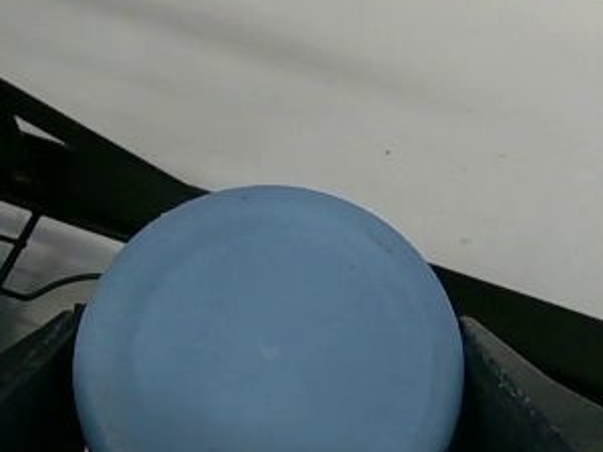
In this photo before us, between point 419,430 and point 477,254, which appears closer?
point 419,430

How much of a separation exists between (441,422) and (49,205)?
0.638 feet

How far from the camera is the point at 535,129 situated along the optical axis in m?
0.33

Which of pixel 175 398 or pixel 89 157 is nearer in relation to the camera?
pixel 175 398

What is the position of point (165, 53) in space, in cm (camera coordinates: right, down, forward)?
(-5.9, -7.5, 34.3)

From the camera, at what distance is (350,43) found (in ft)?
1.15

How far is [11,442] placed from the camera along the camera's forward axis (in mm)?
101

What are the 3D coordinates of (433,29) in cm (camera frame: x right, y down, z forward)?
(5.9, -8.9, 35.6)

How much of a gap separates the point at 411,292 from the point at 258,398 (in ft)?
0.10

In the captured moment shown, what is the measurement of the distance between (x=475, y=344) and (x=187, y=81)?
0.781ft

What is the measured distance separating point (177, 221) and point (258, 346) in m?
0.03

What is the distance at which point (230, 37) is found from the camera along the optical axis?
0.35m

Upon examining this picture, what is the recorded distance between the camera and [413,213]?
0.31 metres

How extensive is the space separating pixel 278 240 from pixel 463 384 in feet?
0.12

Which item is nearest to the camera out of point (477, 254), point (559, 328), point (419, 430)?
point (419, 430)

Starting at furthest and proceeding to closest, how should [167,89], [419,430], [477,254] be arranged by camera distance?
1. [167,89]
2. [477,254]
3. [419,430]

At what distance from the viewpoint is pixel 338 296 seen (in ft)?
0.41

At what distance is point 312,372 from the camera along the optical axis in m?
0.12

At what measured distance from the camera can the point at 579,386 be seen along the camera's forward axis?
0.838 ft

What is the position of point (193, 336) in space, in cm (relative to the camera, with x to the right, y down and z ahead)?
(-1.6, 1.7, 11.9)

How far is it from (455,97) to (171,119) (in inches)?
4.76

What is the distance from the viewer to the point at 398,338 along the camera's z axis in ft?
0.40
